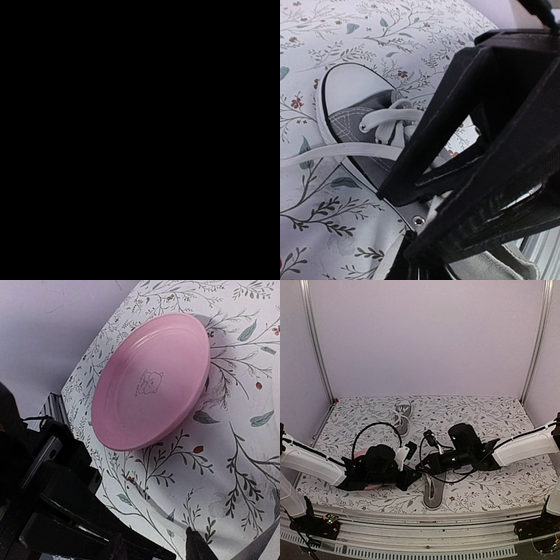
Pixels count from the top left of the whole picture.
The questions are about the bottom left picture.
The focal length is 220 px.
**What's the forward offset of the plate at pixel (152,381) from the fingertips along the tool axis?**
about 216 millimeters

